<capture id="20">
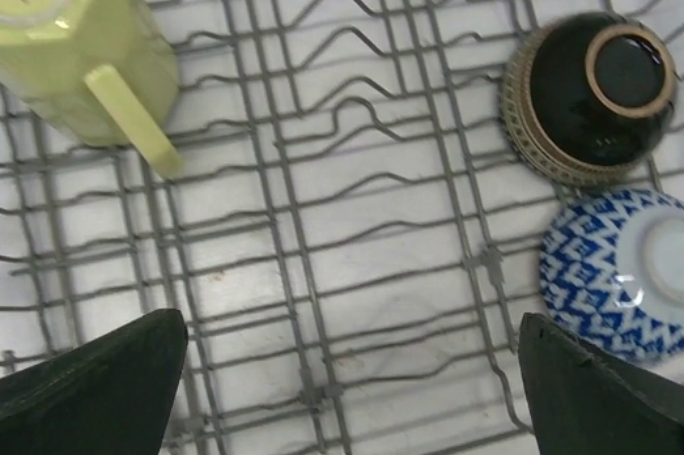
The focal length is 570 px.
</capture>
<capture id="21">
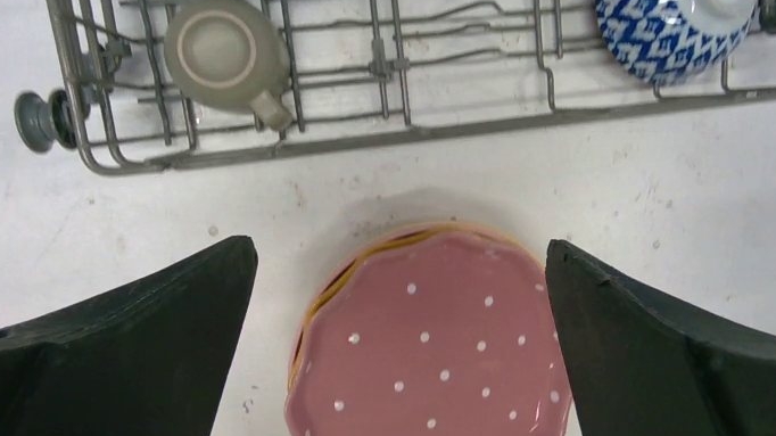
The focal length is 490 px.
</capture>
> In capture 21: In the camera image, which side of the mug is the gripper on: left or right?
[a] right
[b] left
[a]
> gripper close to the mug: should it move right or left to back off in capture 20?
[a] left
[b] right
[b]
